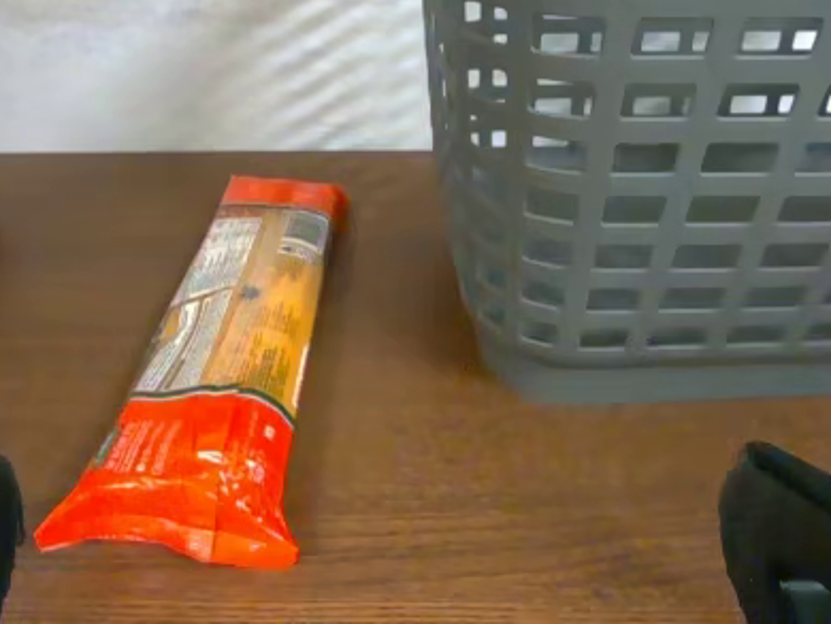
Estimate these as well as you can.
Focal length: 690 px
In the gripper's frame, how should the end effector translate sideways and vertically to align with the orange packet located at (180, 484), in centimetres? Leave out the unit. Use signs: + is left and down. [7.8, 12.7]
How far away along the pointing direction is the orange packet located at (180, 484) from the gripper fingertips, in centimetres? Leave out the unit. 12.5
